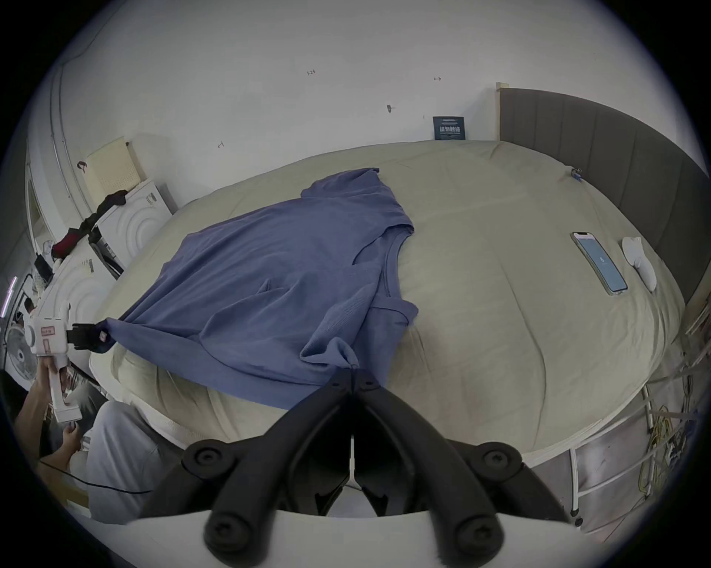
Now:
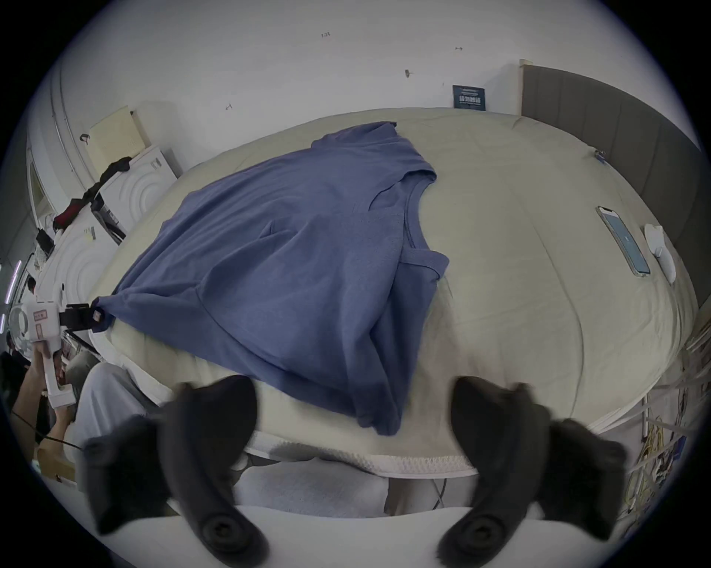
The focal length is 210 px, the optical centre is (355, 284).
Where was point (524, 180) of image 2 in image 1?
[497, 220]
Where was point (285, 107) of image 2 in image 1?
[275, 146]
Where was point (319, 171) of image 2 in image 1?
[309, 225]
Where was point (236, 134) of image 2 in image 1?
[228, 172]
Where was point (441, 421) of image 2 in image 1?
hidden
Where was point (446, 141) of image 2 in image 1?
[425, 184]
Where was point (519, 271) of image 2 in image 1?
[485, 318]
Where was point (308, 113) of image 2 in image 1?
[297, 152]
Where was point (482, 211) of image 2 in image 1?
[454, 261]
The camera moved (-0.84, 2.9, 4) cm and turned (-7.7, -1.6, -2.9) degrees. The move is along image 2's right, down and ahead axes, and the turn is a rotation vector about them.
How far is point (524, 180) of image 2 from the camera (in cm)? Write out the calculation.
Match in image 1: (497, 220)
Lens distortion: too large to triangulate
Depth ≈ 23.6 cm
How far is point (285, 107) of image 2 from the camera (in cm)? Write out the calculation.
Match in image 1: (275, 146)
Lens distortion: too large to triangulate
Depth ≈ 81.5 cm
